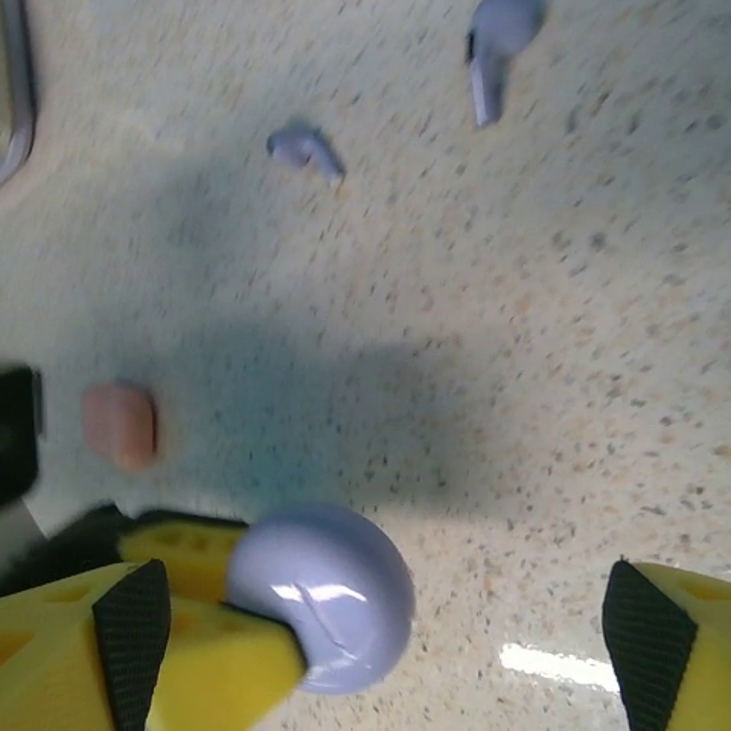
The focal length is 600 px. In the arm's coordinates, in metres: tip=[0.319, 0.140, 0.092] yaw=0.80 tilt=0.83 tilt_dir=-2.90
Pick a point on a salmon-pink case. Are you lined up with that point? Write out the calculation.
Salmon-pink case: pixel (119, 424)
Going straight down, the gripper lands at: (604, 487)
Gap right in the image ~ -0.246 m
Gap up in the image ~ -0.003 m
Image right, in the arm's axes = (cos(yaw), sin(yaw)) = (cos(0.80), sin(0.80)) = (0.697, 0.717)
Image up, in the arm's axes = (-sin(yaw), cos(yaw)) = (-0.717, 0.697)
Move = gap right * image right + gap up * image up = -0.246 * (0.697, 0.717) + (-0.003) * (-0.717, 0.697) = (-0.169, -0.178) m
New position = tip + move = (0.319, 0.140) + (-0.169, -0.178) = (0.150, -0.038) m
Length of the move = sqrt((-0.169)**2 + (-0.178)**2) = 0.245 m
Lined up (within 0.02 m)? 0.245 >= 0.02, so no
